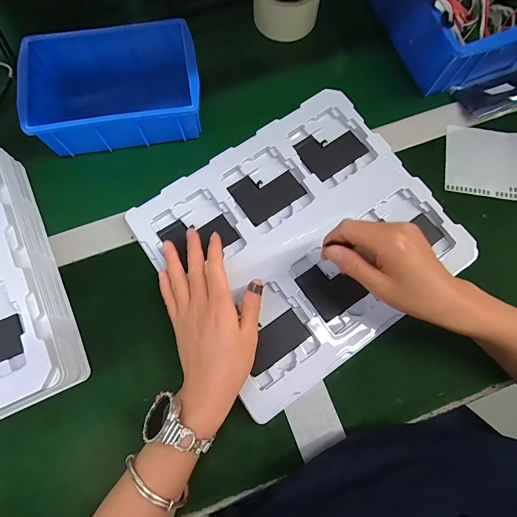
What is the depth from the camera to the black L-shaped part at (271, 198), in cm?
41.2
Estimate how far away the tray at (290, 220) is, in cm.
39.7
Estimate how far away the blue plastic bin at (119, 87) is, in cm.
41.4
